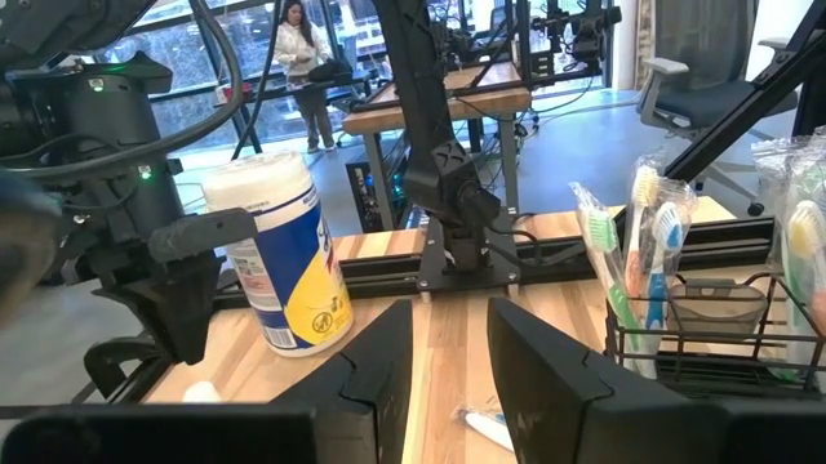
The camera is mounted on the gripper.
To push the white-lidded canister off the nearer of the photo's left and right edges, which side of it do I poke, right or left?
Answer:
Right
Which side of the image, left or right, is nearer to the white-lidded canister?
Answer:
Left
